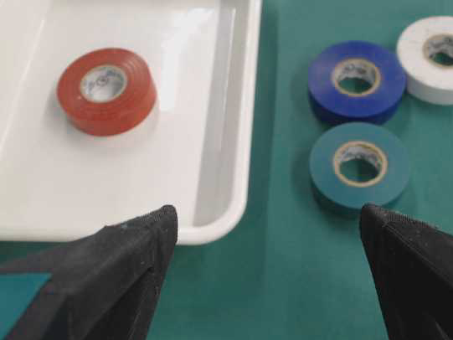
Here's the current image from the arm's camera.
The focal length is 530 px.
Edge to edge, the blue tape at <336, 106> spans 0.074 metres.
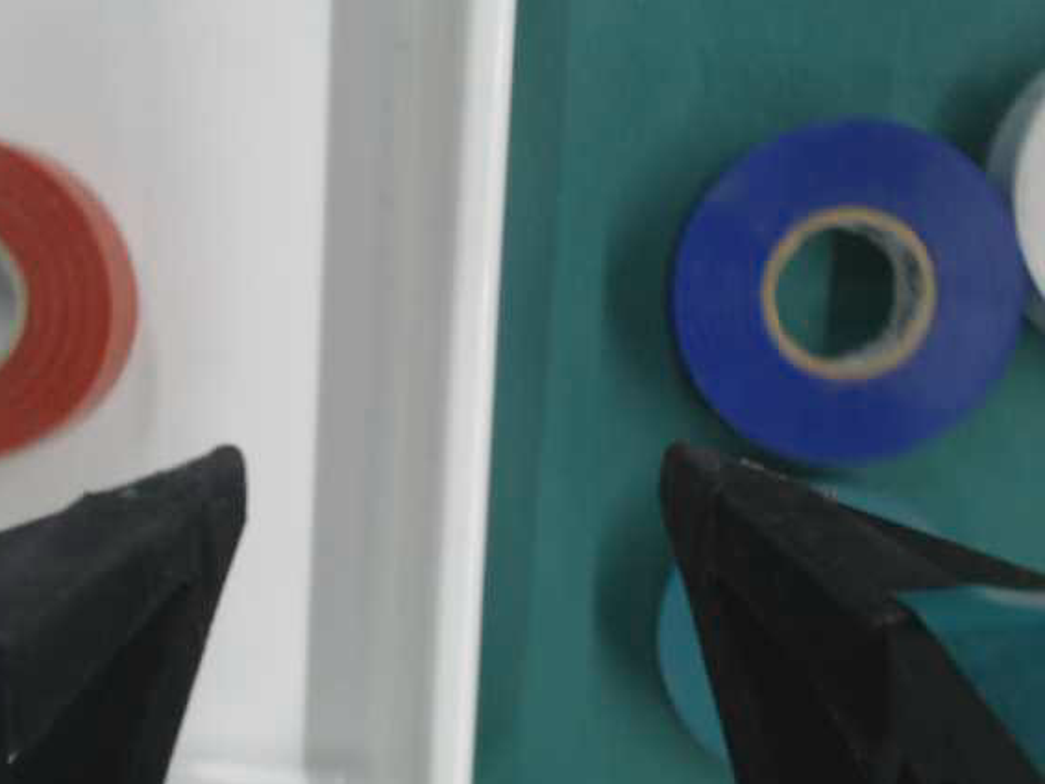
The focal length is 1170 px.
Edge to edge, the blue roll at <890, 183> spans 0.075 metres.
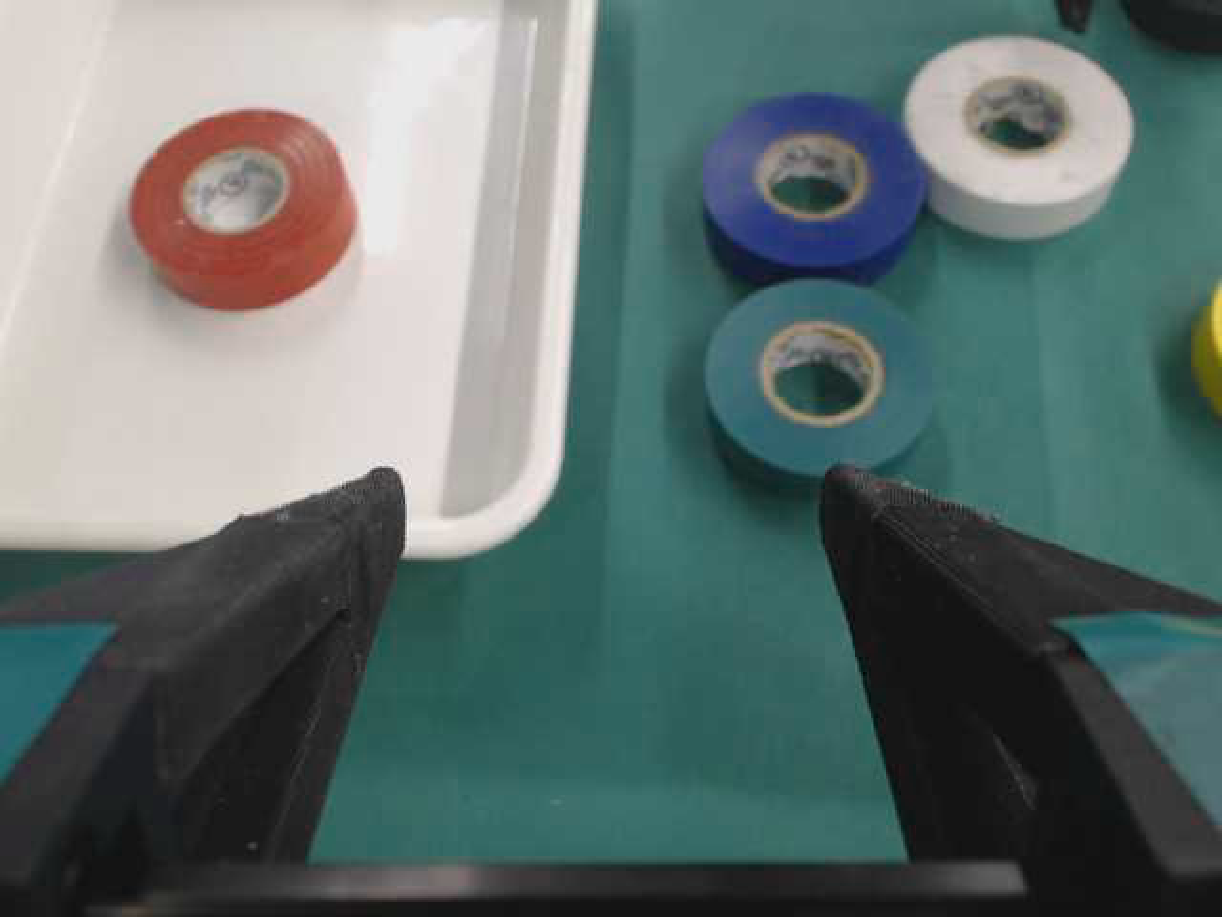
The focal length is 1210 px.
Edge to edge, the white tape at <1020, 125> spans 0.075 metres.
